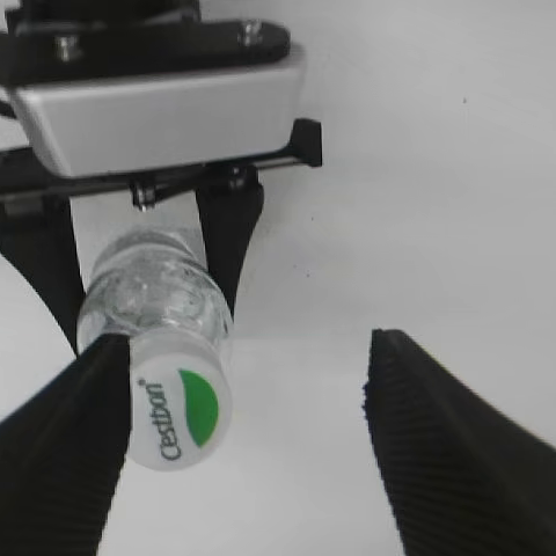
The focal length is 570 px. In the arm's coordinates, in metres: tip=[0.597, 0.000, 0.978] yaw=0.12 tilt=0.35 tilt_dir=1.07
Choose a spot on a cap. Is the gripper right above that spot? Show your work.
Cap: at (182, 416)
Going straight down, the gripper lands at: (202, 300)
Offset right in the picture ~ -0.012 m
Offset up in the picture ~ -0.018 m
Picture right, in the arm's axes = (cos(yaw), sin(yaw)) = (cos(0.12), sin(0.12)) = (0.993, 0.120)
Picture up, in the arm's axes = (-sin(yaw), cos(yaw)) = (-0.120, 0.993)
Move = offset right * picture right + offset up * picture up = -0.012 * (0.993, 0.120) + (-0.018) * (-0.120, 0.993) = (-0.010, -0.019) m
Goal = tip + move = (0.597, 0.000) + (-0.010, -0.019) = (0.587, -0.019) m
Distance to move = sqrt((-0.010)**2 + (-0.019)**2) = 0.021 m
Lined up (within 0.02 m)? 0.021 >= 0.02, so no
